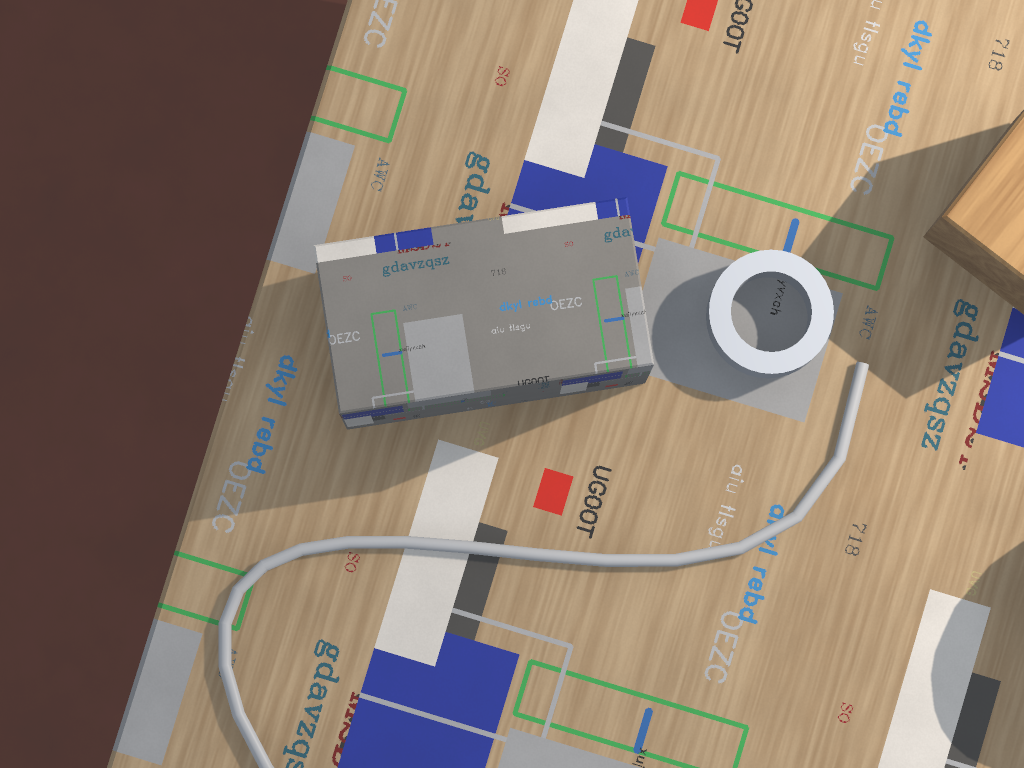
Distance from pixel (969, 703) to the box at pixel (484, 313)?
Between the box at pixel (484, 313) and pixel (969, 703), the distance is 25 cm.

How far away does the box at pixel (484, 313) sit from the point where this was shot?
The box at pixel (484, 313) has a depth from the camera of 130 cm.

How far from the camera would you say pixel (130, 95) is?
The distance between the lens and pixel (130, 95) is 233 cm.

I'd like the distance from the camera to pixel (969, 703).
The scene depth at pixel (969, 703) is 137 cm.

